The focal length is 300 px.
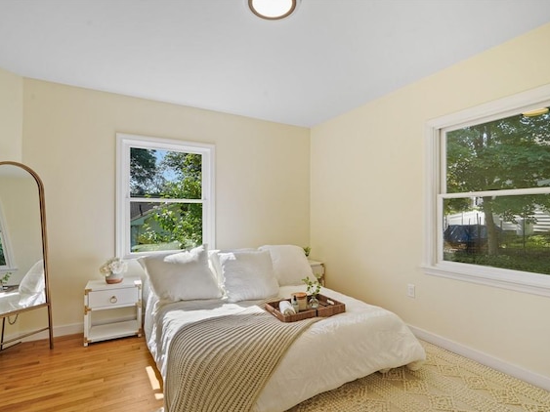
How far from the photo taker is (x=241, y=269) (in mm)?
2816

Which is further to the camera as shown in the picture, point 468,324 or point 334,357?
point 468,324

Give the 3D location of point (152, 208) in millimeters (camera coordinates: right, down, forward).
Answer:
(-1419, 28, 3459)

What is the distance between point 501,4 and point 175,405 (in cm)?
303

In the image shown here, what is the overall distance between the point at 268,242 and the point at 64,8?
307 centimetres

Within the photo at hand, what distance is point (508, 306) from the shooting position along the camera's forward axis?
2.22 m

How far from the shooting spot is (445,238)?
2.76 meters

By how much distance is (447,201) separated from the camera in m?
2.75

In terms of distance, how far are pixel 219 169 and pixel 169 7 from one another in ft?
6.68

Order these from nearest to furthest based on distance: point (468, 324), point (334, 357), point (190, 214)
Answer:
point (334, 357) < point (468, 324) < point (190, 214)

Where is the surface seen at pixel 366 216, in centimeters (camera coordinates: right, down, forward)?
(108, 12, 345)

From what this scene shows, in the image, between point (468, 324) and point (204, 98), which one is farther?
point (204, 98)

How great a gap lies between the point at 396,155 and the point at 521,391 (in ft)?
7.08

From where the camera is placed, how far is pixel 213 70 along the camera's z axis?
2669 mm

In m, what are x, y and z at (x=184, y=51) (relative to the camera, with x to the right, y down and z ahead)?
(-0.72, -1.23, 2.36)

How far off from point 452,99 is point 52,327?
4218mm

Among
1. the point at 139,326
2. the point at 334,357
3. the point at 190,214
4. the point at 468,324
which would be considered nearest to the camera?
the point at 334,357

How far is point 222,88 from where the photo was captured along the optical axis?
304 cm

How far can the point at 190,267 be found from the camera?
108 inches

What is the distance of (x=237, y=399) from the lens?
1.58 metres

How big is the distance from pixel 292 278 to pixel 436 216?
5.15 ft

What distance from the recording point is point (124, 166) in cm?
328

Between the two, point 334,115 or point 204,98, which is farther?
point 334,115
